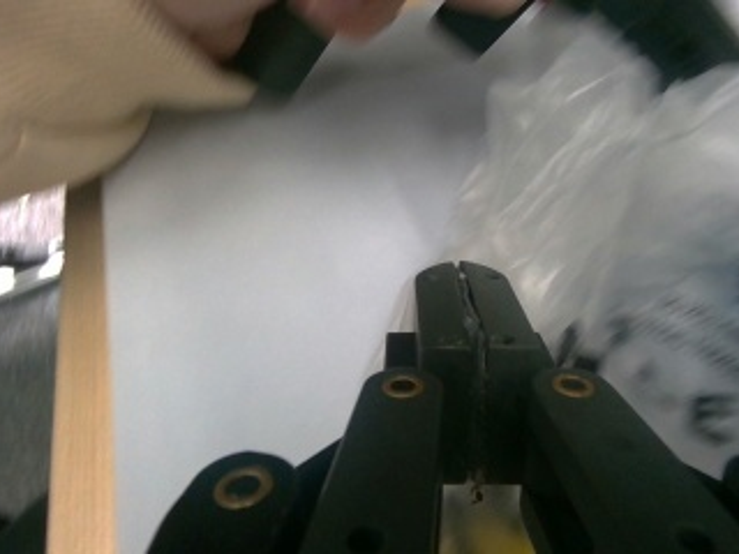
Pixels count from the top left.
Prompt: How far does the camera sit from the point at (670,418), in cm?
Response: 9.1

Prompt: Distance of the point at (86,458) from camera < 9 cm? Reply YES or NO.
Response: NO.

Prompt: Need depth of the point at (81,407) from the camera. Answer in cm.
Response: 15.9

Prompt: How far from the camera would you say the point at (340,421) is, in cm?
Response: 12.7

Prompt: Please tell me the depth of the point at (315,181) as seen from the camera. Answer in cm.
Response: 17.0

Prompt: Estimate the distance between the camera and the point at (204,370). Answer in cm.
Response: 14.3

